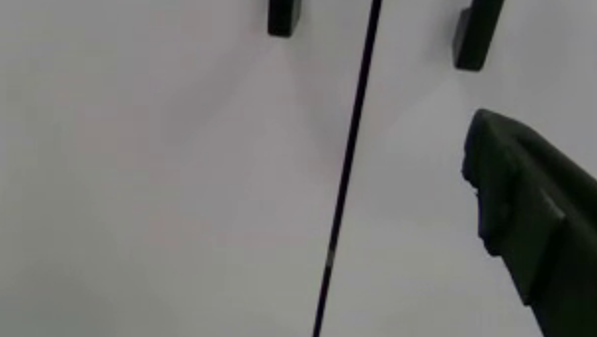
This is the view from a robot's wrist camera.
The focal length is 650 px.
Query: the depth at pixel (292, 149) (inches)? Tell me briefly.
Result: Pixel (292, 149) has a depth from the camera of 14.2 in.
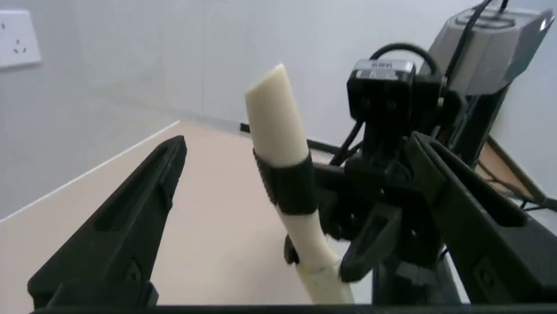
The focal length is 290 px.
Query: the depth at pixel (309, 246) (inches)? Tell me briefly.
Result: Pixel (309, 246) has a depth from the camera of 6.2 in.
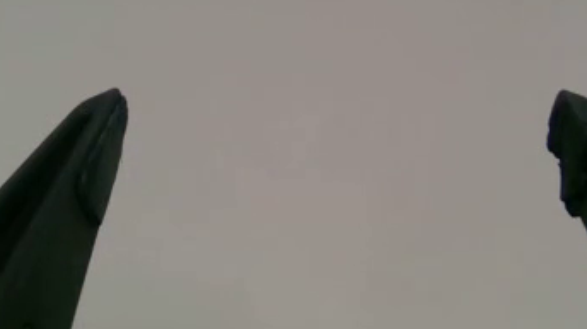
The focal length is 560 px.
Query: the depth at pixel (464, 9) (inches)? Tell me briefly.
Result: Pixel (464, 9) has a depth from the camera of 22.5 in.
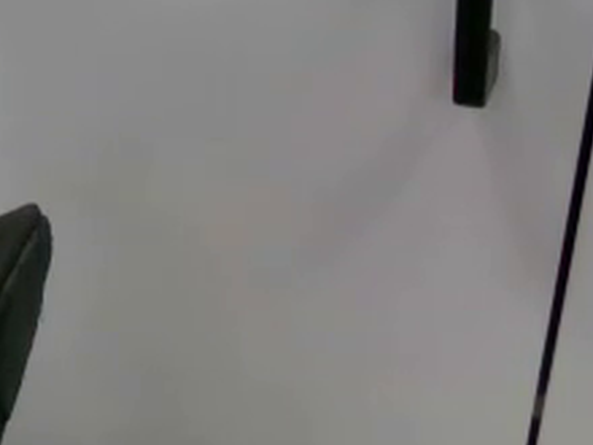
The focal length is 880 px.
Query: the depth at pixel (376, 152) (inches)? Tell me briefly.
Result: Pixel (376, 152) has a depth from the camera of 13.2 in.
